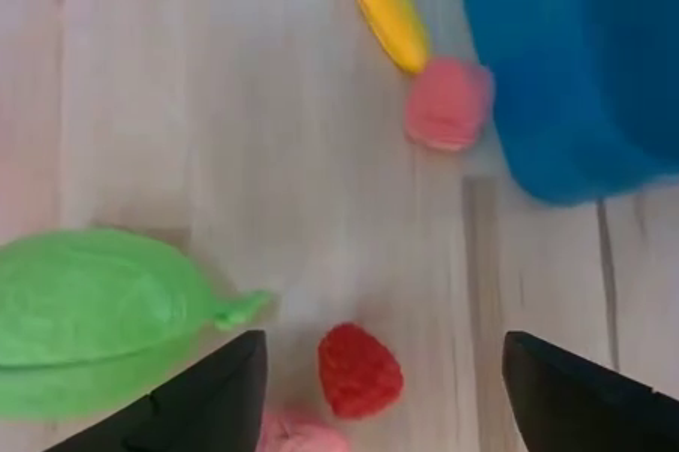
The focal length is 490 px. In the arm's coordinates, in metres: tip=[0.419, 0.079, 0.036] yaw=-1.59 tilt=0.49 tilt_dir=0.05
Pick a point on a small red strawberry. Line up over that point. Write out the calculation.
Small red strawberry: at (358, 370)
Where the gripper would land: (393, 347)
Error right in the image ≈ -0.010 m
Error up in the image ≈ -0.005 m
Image right, in the arm's axes = (cos(yaw), sin(yaw)) = (cos(-1.59), sin(-1.59)) = (-0.019, -1.000)
Image up, in the arm's axes = (-sin(yaw), cos(yaw)) = (1.000, -0.019)
Move = error right * image right + error up * image up = -0.010 * (-0.019, -1.000) + (-0.005) * (1.000, -0.019) = (-0.005, 0.010) m
Target = tip + move = (0.419, 0.079) + (-0.005, 0.010) = (0.414, 0.089) m
Distance to move = sqrt((-0.005)^2 + 0.010^2) = 0.011 m
Lined up before moving (within 0.02 m)? 0.011 < 0.02, so yes
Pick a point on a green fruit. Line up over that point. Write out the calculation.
Green fruit: at (71, 319)
Where the gripper would land: (393, 347)
Error right in the image ≈ -0.073 m
Error up in the image ≈ 0.008 m
Image right, in the arm's axes = (cos(yaw), sin(yaw)) = (cos(-1.59), sin(-1.59)) = (-0.019, -1.000)
Image up, in the arm's axes = (-sin(yaw), cos(yaw)) = (1.000, -0.019)
Move = error right * image right + error up * image up = -0.073 * (-0.019, -1.000) + 0.008 * (1.000, -0.019) = (0.009, 0.073) m
Target = tip + move = (0.419, 0.079) + (0.009, 0.073) = (0.428, 0.152) m
Distance to move = sqrt(0.009^2 + 0.073^2) = 0.074 m
Lined up before moving (within 0.02 m)? 0.074 >= 0.02, so no
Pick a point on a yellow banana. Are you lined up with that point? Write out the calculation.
Yellow banana: at (395, 32)
Where the gripper would land: (393, 347)
Error right in the image ≈ 0.001 m
Error up in the image ≈ 0.099 m
Image right, in the arm's axes = (cos(yaw), sin(yaw)) = (cos(-1.59), sin(-1.59)) = (-0.019, -1.000)
Image up, in the arm's axes = (-sin(yaw), cos(yaw)) = (1.000, -0.019)
Move = error right * image right + error up * image up = 0.001 * (-0.019, -1.000) + 0.099 * (1.000, -0.019) = (0.099, -0.003) m
Target = tip + move = (0.419, 0.079) + (0.099, -0.003) = (0.518, 0.076) m
Distance to move = sqrt(0.099^2 + (-0.003)^2) = 0.099 m
Lined up (within 0.02 m)? 0.099 >= 0.02, so no
